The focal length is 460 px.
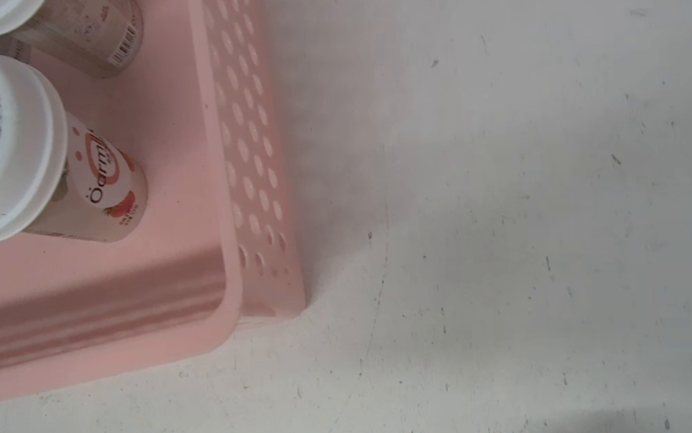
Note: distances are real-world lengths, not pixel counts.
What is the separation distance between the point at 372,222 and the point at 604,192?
0.346ft

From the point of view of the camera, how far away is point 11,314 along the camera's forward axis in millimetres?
265

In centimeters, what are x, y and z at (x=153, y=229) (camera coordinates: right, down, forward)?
(-10.4, 0.8, 25.4)

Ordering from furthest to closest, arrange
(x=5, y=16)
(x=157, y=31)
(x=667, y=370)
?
1. (x=157, y=31)
2. (x=5, y=16)
3. (x=667, y=370)

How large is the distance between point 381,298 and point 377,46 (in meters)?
0.120

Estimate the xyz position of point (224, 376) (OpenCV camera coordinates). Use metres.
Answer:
(-0.062, 0.078, 0.228)

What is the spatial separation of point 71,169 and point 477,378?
201mm

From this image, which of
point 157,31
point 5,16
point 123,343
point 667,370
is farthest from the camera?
point 157,31

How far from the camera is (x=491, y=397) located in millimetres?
198

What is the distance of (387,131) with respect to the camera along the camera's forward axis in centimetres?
23.8

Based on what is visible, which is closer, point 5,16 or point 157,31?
point 5,16

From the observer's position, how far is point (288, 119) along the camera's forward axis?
0.251m

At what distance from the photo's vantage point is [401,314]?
0.706 ft

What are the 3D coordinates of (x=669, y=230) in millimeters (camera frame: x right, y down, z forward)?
(142, 6, 198)

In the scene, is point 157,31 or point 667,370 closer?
point 667,370

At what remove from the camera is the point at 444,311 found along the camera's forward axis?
211 mm

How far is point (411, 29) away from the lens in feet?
0.812

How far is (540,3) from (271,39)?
0.135 meters

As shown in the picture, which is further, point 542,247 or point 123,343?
point 542,247

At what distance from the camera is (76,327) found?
25.2 cm

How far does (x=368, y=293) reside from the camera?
0.725 feet

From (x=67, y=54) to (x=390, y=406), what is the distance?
0.775 ft

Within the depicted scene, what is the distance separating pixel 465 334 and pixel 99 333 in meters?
0.196
